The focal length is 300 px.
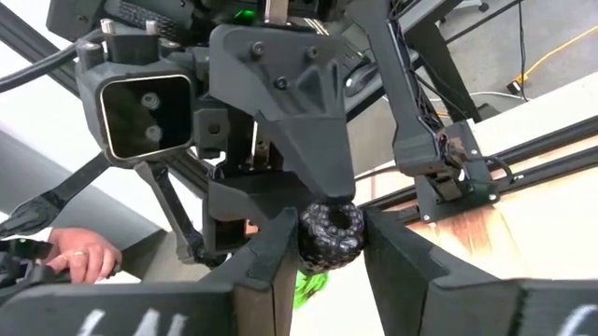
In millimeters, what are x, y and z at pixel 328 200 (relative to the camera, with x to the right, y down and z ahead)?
(8, 10, 99)

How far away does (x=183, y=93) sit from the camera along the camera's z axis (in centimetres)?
12.8

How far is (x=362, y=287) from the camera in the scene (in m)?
0.491

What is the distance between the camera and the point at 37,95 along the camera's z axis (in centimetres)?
269.9

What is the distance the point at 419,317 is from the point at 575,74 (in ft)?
6.883

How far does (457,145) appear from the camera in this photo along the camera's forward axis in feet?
1.491

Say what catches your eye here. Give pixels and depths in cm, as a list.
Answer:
- small dark bumpy toy berry (329, 232): 9.6 cm

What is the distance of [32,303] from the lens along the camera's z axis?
3.5cm

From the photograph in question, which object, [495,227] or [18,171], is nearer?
[495,227]

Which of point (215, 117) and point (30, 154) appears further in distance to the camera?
point (30, 154)

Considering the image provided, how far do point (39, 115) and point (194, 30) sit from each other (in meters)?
3.651

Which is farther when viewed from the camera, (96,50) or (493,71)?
(493,71)

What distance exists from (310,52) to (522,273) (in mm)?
443

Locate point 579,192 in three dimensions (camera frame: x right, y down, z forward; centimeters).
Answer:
(37.8, 3.3, 41.2)

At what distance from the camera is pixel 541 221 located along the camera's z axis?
42.0 centimetres

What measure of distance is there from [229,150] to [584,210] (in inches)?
18.92

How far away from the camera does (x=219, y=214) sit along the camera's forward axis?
157 millimetres

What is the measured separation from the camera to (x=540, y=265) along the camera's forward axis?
0.388 m
